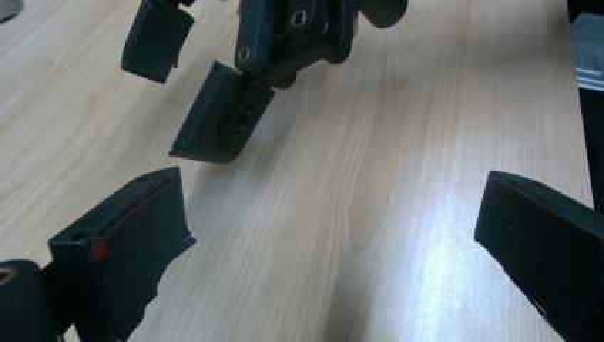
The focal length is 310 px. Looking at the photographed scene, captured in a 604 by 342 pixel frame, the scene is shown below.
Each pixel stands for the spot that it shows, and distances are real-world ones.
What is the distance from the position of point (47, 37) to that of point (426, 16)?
339mm

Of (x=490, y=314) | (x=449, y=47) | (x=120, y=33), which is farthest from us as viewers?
(x=120, y=33)

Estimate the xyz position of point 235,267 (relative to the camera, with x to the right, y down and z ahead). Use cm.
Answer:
(-3.5, 5.3, 16.8)

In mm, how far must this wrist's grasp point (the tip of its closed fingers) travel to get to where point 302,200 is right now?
75

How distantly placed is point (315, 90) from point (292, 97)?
0.018 m

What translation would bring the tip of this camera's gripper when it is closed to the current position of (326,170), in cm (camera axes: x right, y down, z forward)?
(0.6, -0.7, 8.4)

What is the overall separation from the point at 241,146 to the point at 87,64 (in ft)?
0.719

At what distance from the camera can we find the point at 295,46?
0.308 ft

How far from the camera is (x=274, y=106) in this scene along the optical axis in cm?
22.4

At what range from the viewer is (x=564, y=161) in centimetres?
19.3

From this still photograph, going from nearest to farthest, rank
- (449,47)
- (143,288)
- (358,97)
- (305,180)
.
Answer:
(143,288) → (305,180) → (358,97) → (449,47)

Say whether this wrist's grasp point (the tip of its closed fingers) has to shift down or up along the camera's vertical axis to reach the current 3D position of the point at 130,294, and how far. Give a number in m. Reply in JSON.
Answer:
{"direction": "down", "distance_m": 0.019}

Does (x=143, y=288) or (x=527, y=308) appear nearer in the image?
(x=143, y=288)

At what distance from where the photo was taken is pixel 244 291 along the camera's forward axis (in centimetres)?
16.2

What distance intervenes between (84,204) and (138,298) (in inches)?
6.32

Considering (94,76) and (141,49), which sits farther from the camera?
(94,76)

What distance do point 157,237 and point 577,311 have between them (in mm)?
92

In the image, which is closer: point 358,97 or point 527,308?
point 527,308

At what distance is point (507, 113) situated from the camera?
0.213m

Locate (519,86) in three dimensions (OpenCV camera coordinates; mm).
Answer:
(161, -62, 225)

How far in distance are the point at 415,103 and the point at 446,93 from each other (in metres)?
0.026

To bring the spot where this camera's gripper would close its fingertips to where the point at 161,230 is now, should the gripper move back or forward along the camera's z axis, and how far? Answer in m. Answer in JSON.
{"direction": "back", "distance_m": 0.040}

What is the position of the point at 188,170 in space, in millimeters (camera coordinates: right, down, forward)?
(-73, 0, 200)

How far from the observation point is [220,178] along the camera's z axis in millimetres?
196

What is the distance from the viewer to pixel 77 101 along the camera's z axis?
235 mm

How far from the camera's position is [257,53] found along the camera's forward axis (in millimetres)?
94

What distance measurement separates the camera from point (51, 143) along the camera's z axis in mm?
216
